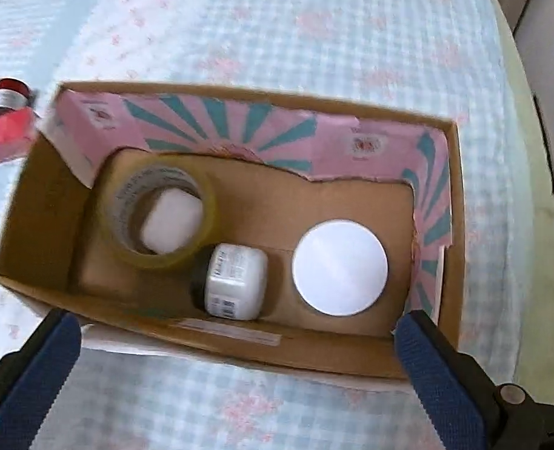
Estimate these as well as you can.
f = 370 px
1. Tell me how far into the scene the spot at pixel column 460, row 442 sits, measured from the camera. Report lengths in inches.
3 in
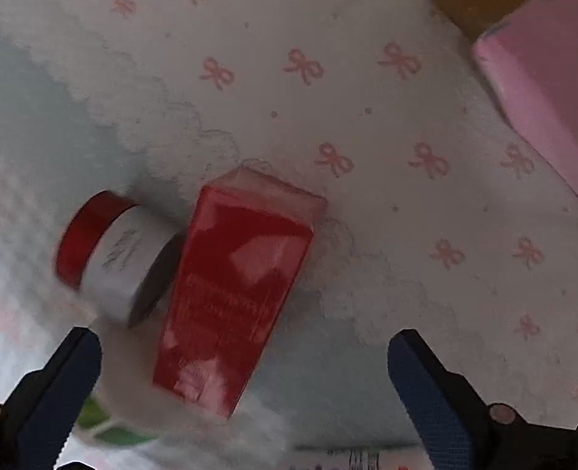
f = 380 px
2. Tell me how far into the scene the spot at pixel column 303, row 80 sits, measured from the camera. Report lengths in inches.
5 in
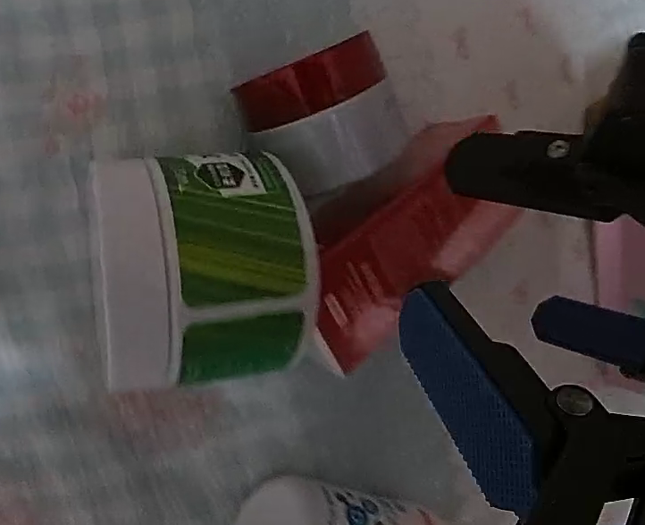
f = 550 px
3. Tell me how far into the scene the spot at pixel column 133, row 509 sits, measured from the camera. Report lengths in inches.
8 in
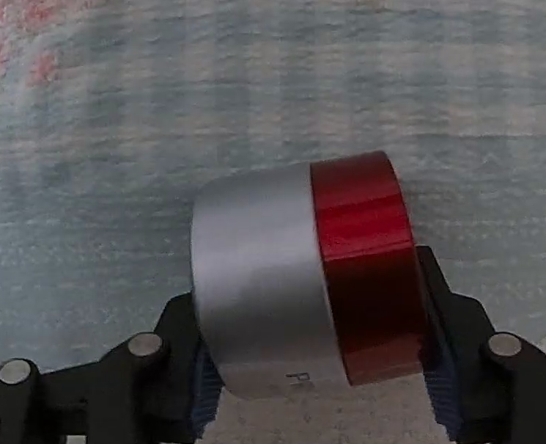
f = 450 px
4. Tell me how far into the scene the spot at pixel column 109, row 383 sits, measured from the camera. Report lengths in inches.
3 in
